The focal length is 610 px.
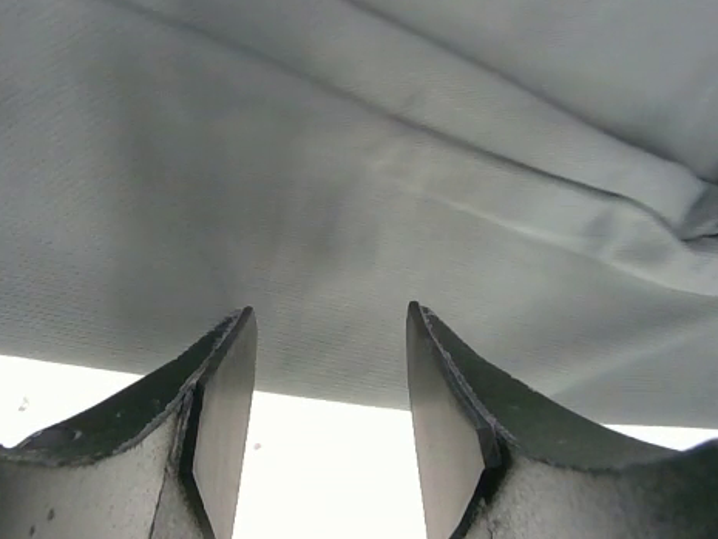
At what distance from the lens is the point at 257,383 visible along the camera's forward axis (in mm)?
177

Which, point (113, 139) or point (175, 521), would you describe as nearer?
point (175, 521)

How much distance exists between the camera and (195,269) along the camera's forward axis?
0.498ft

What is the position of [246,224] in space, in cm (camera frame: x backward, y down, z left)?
(-15.0, -1.1, 2.8)

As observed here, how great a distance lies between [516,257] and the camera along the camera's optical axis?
187 mm

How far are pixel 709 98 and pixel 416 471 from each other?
0.503ft

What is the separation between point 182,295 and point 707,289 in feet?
0.596

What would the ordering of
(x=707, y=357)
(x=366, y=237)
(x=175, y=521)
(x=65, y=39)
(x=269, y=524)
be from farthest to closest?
(x=707, y=357), (x=269, y=524), (x=366, y=237), (x=65, y=39), (x=175, y=521)

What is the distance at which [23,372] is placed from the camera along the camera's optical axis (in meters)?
0.151

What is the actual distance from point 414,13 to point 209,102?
51 mm

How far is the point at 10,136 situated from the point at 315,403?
11.3cm

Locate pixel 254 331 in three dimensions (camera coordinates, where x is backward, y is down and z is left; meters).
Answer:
(-0.145, 0.015, 0.025)

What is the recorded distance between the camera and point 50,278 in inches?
5.54

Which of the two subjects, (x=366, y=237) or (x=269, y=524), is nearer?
(x=366, y=237)

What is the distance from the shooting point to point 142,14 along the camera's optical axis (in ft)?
0.392

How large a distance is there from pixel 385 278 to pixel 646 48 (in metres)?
0.094

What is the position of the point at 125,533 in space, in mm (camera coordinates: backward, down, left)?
(-60, 26, 23)

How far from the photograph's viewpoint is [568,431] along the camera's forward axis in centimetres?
7.9

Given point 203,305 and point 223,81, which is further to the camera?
point 203,305

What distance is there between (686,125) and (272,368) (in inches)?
5.55

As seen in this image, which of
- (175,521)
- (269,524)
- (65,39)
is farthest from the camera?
(269,524)

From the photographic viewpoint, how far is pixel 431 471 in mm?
115

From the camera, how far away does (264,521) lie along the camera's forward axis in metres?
0.208
